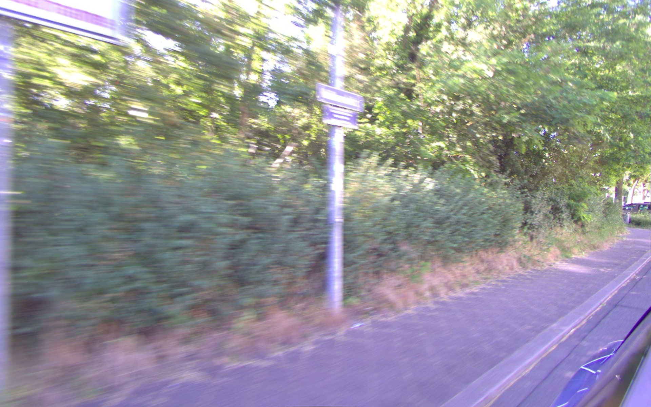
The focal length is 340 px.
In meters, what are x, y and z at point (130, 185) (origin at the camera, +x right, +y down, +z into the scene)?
(-1.73, -0.13, 3.06)

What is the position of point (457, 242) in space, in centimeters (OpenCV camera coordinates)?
(247, 74, 609)

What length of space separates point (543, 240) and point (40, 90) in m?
10.7

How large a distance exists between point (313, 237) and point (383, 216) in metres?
1.34

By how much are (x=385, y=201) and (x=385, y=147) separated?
9.46ft

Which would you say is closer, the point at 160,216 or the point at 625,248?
the point at 160,216

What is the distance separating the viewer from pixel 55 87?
3.46 meters

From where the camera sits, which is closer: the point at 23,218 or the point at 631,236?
the point at 23,218

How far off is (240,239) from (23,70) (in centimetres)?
225

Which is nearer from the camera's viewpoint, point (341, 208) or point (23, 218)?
point (23, 218)

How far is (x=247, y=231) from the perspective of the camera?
143 inches

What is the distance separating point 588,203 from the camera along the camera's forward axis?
35.2 feet

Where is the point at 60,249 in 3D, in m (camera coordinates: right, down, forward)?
(-1.86, 0.34, 2.41)

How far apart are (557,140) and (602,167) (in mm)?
3028

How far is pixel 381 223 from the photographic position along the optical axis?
475cm

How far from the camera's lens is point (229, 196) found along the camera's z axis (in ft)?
11.7

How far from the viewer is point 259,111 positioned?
375 cm

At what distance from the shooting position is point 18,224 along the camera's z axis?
2.44m

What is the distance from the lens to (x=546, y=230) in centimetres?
915

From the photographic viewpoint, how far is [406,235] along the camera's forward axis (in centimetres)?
523

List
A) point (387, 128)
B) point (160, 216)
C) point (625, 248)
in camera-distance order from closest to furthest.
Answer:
point (160, 216) < point (387, 128) < point (625, 248)

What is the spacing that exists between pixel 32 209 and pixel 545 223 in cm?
1068

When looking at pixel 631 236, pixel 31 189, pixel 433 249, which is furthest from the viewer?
pixel 631 236
